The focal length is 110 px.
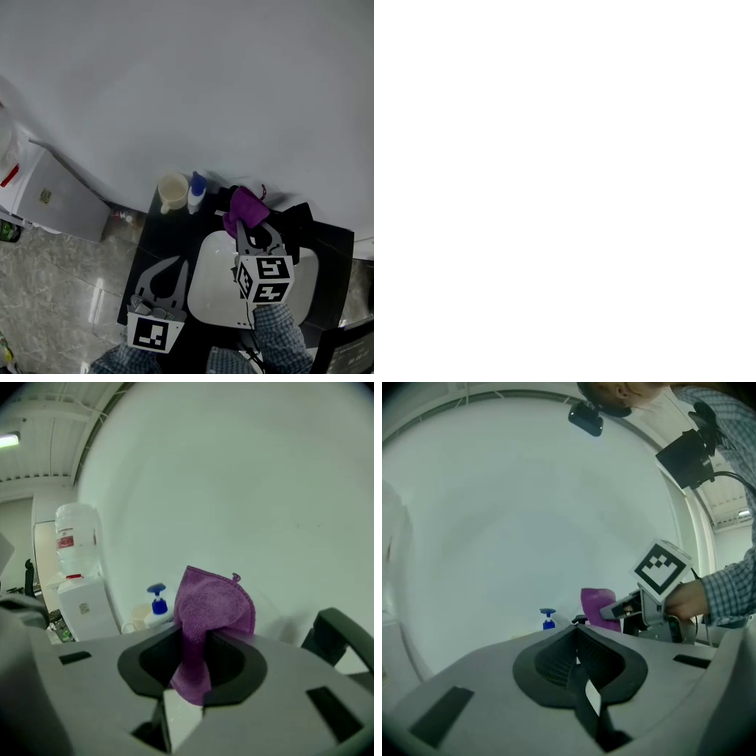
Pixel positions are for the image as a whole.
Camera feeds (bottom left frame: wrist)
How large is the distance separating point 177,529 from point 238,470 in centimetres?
14.3

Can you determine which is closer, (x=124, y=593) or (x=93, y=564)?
(x=124, y=593)

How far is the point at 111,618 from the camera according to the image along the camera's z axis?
666 millimetres

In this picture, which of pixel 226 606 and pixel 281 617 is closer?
pixel 226 606

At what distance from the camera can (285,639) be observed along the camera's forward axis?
0.125 meters

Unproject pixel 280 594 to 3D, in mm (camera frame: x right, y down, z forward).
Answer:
(132, 36, 125)

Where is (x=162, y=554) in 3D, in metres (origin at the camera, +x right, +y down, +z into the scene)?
(-0.055, -0.034, 0.245)

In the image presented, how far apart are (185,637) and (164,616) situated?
5.17 inches

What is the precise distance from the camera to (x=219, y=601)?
93mm

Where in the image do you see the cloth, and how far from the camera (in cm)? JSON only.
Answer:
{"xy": [210, 609], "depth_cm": 9.0}

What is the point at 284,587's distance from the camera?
0.395ft

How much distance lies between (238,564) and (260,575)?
3.5 cm

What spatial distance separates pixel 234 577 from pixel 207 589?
8.0cm

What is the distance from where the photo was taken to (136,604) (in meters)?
0.399

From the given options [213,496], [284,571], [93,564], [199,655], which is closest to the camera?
[199,655]

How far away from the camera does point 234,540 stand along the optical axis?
150mm

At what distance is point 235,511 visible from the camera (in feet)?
0.452

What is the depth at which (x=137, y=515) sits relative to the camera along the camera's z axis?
0.896 ft
